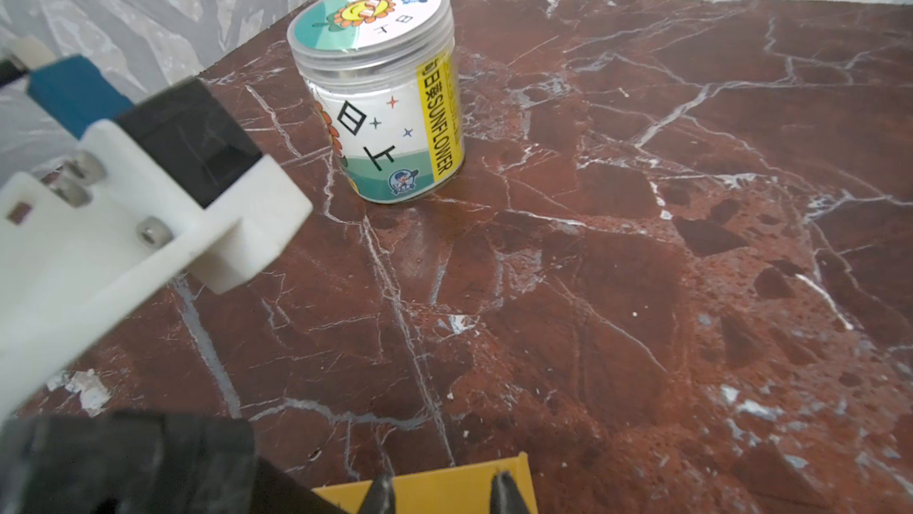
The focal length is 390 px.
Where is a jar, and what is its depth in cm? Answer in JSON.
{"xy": [379, 95], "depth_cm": 18.8}
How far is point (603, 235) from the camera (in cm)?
20.1
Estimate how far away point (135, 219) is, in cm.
9.4
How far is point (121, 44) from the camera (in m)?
0.380
